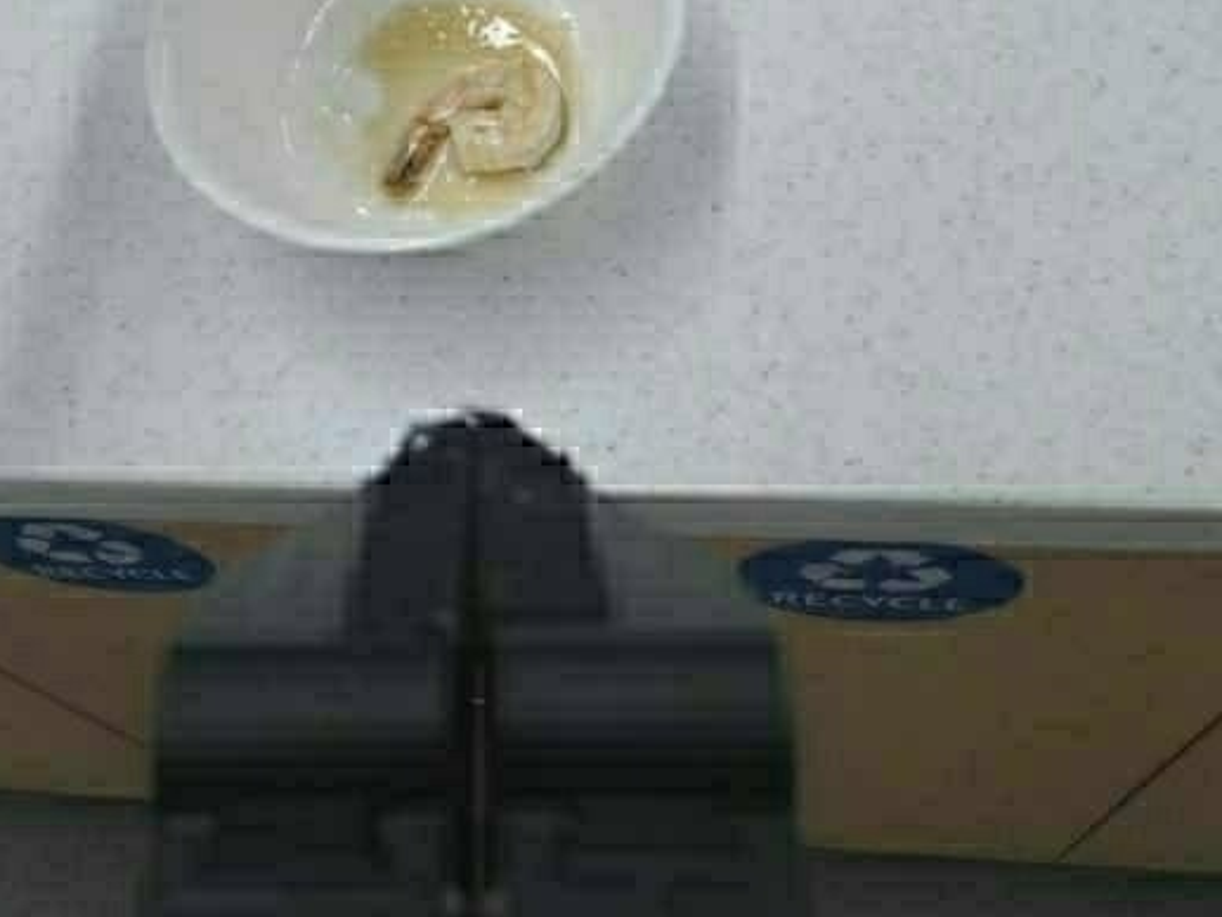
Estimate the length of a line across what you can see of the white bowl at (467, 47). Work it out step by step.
True span: about 14.7 cm
Edges: (147, 47), (679, 47)
Span in the image = 679 - 147 = 532 px
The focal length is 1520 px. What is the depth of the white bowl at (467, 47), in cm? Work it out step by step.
Distance from the camera = focal length * true span / span in the image = 1520 * 14.7 / 532 = 42.0 cm
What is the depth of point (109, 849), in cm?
124.9
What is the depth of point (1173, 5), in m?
0.417
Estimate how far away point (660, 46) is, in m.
0.404
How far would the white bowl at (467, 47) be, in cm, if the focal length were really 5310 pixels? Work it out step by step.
Distance from the camera = focal length * true span / span in the image = 5310 * 14.7 / 532 = 146.7 cm
